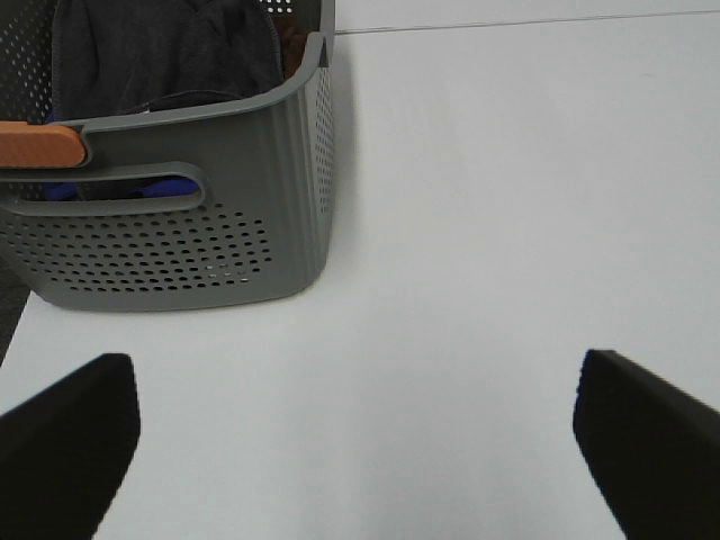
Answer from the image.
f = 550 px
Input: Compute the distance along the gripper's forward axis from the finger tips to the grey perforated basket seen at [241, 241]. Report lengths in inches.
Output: Approximately 9.9 in.
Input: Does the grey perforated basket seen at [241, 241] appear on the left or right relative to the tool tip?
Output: I'm going with left.
